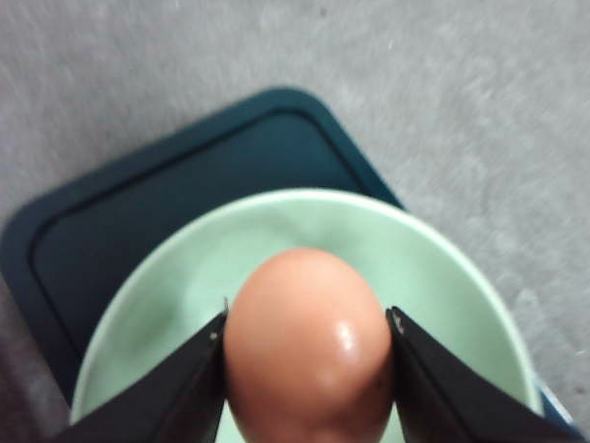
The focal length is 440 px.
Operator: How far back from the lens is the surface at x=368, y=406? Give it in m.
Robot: 0.096m
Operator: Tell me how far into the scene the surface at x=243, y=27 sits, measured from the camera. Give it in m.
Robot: 0.255m
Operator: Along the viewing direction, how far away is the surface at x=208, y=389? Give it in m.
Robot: 0.100m
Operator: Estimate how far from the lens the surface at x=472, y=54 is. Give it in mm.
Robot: 266mm
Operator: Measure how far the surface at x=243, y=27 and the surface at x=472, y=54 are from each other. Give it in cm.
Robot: 13.8cm
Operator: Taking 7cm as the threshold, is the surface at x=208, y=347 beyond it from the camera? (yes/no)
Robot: yes
